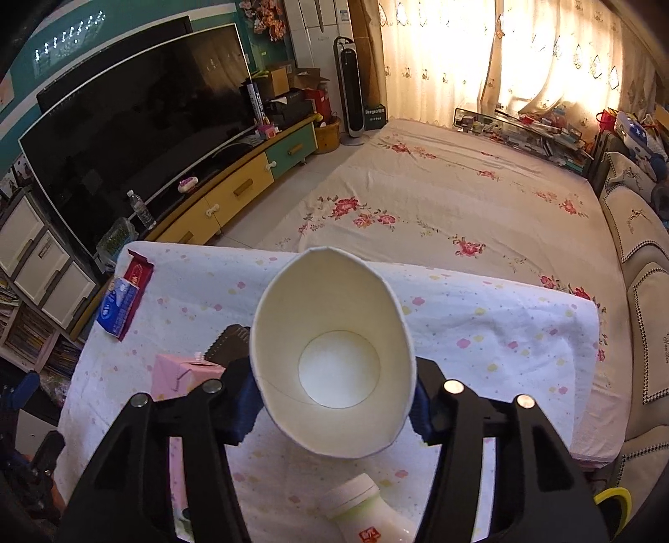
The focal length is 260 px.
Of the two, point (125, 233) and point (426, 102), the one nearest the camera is point (125, 233).
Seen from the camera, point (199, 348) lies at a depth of 0.227 m.
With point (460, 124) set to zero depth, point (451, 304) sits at -1.487 m.
